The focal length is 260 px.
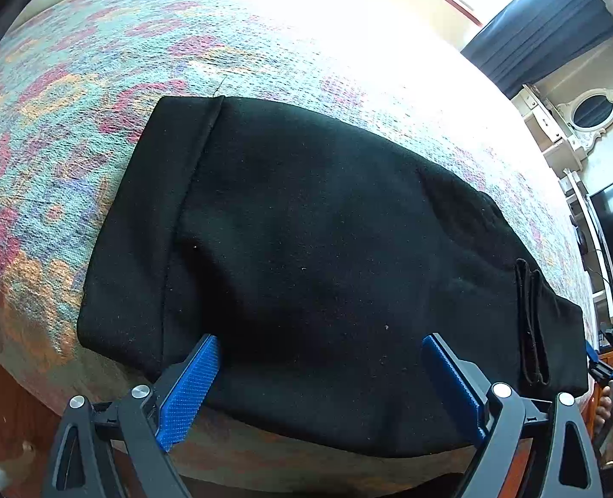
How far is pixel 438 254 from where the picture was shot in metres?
0.17

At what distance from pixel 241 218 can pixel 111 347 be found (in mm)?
86

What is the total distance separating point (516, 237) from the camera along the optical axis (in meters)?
0.23

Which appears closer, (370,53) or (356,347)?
(356,347)

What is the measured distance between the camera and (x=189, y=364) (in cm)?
8.3

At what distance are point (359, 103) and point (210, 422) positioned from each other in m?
0.30

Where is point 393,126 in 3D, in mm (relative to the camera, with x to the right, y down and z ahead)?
(91, -132, 249)

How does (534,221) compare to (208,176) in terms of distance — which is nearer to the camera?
(208,176)

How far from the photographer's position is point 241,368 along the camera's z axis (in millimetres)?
108

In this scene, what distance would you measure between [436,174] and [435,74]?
477 mm

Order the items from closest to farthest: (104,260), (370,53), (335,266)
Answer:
(104,260) < (335,266) < (370,53)

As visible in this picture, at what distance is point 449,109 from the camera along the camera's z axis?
1.214ft

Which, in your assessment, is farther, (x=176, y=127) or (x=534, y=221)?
(x=534, y=221)

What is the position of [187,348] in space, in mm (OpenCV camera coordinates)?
(-53, 42, 101)

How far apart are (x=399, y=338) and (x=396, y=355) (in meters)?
0.01

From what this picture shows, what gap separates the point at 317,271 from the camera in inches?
5.00

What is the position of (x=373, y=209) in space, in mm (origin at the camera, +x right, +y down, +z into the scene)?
(40, -24, 153)

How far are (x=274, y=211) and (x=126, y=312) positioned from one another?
0.279ft

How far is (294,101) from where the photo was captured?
20.6cm

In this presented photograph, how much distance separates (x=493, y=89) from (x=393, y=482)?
157.0cm

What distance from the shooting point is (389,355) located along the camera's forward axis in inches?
5.15

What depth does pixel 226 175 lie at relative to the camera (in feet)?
0.42

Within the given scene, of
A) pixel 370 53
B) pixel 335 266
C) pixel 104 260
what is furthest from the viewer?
pixel 370 53
